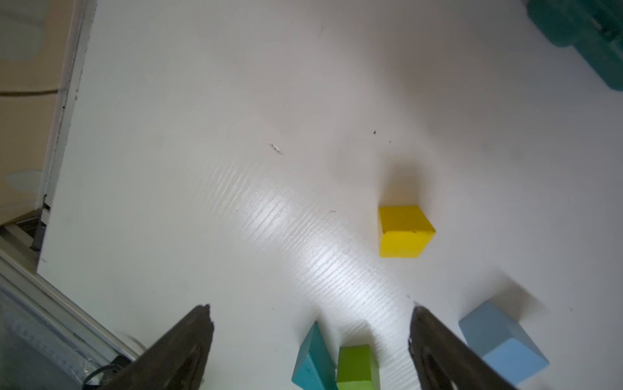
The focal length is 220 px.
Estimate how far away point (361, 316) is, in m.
0.193
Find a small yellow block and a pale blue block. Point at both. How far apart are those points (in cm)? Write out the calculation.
Small yellow block: pixel (405, 228), depth ≈ 13.4 cm
Pale blue block: pixel (496, 336), depth ≈ 14.3 cm
Difference in the image plane ≈ 9.3 cm
Depth difference = 14.3 - 13.4 = 0.9 cm
Straight-line distance = √(difference in the image plane² + depth difference²) = √(9.3² + 0.9²) = 9.3 cm
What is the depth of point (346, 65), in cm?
14.1
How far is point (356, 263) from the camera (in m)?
0.179
